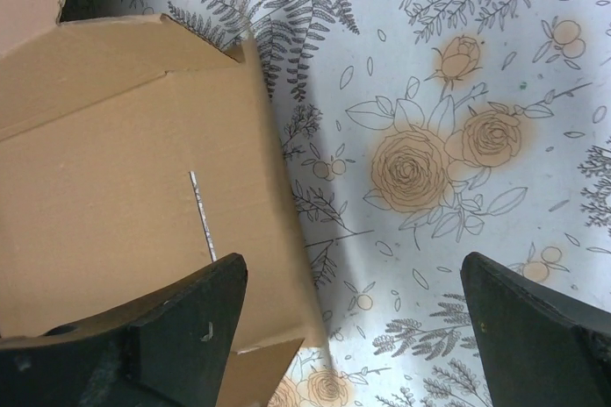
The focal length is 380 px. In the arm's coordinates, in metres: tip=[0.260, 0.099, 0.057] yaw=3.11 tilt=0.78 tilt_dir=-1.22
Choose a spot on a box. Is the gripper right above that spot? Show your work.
Box: at (123, 109)
Going straight down, the gripper lands at: (390, 233)
Offset right in the picture: about -0.173 m
Offset up in the picture: about 0.071 m
Picture right, in the arm's axes = (cos(yaw), sin(yaw)) = (cos(3.11), sin(3.11)) = (-1.000, 0.032)
Picture up, in the arm's axes = (-sin(yaw), cos(yaw)) = (-0.032, -1.000)
Move = offset right * picture right + offset up * picture up = -0.173 * (-1.000, 0.032) + 0.071 * (-0.032, -1.000) = (0.171, -0.077) m
New position = tip + move = (0.260, 0.099) + (0.171, -0.077) = (0.431, 0.022) m
Length of the move = sqrt(0.171^2 + (-0.077)^2) = 0.188 m
Lined up (within 0.02 m)? 0.188 >= 0.02, so no
